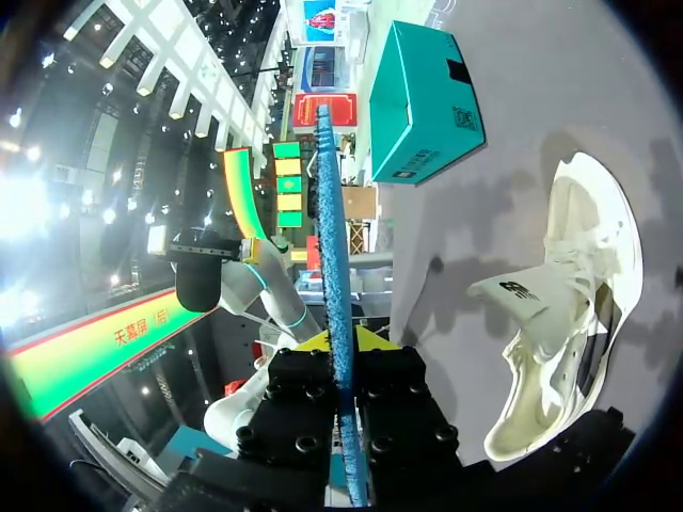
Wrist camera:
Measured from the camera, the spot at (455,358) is 0.399 m away.
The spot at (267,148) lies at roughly 7.341 m from the camera.
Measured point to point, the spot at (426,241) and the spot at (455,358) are 0.323 m apart.
